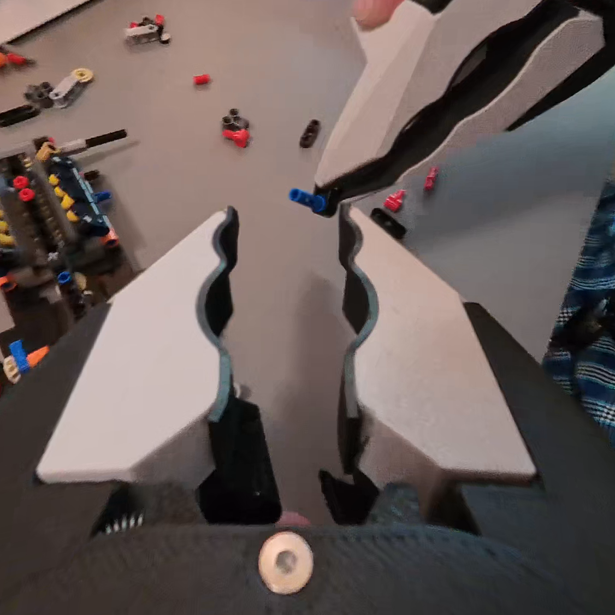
the long multicoloured lego chassis at (x=37, y=227) or the spot at (x=413, y=391) in front: The spot at (x=413, y=391).
distance to the grey table at (x=276, y=6) minus distance to the spot at (x=95, y=92): 6cm.
viewer distance to the spot at (x=611, y=255): 27cm.
the spot at (x=50, y=54) z distance from camera: 27cm.
